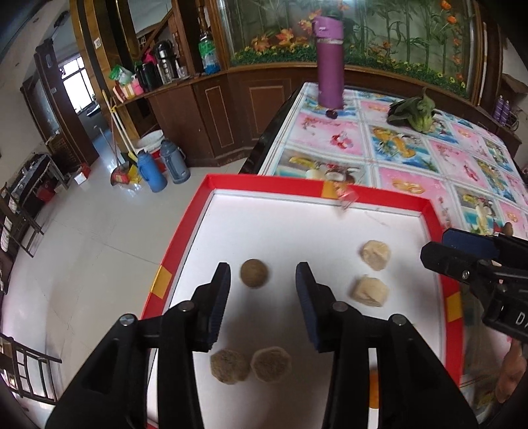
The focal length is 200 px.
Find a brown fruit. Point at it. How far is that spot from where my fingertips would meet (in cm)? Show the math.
Where the fingertips would meet: pixel (261, 270), depth ≈ 13.1 cm
Brown fruit: pixel (253, 270), depth ≈ 15.1 cm
Forward = object depth - fingertip depth = 15.1 - 13.1 = 2.0 cm
Right of the fingertips ≈ -0.6 cm
Down from the fingertips ≈ 0.5 cm
Total distance = √(forward² + right² + down²) = √(2.0² + (-0.6)² + 0.5²) = 2.1 cm
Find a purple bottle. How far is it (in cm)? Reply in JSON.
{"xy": [329, 96], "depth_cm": 38.0}
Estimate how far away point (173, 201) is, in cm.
138.9
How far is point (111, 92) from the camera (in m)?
1.110
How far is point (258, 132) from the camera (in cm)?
140.6
